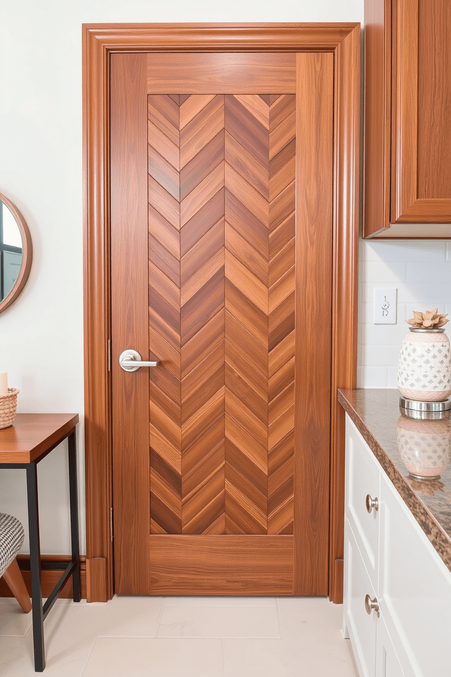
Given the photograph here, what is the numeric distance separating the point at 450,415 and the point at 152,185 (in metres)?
1.33

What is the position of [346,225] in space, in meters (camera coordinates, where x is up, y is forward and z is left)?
(0.43, 1.94, -0.46)

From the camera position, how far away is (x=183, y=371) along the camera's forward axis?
203 centimetres

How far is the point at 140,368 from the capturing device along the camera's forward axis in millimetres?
2025

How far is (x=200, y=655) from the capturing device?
1736mm

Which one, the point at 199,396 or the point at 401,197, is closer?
the point at 401,197

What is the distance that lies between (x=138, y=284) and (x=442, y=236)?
1.16 m

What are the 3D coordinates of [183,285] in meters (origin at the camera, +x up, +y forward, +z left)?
(0.20, 2.00, 0.16)

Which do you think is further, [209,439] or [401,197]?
[209,439]

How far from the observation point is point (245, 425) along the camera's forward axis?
2.04 meters

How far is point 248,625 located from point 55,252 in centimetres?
158

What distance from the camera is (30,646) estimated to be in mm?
1798

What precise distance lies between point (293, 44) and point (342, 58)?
0.19m

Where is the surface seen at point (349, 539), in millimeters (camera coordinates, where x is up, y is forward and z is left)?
(-678, 1737, -420)

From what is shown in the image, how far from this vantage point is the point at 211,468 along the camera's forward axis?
206 cm

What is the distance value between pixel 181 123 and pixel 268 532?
64.4 inches

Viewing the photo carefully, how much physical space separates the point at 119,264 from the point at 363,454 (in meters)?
1.14

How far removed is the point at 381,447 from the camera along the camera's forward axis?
1219 mm

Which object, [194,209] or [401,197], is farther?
[194,209]

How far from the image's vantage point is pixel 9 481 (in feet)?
6.87

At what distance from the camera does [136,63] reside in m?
1.95
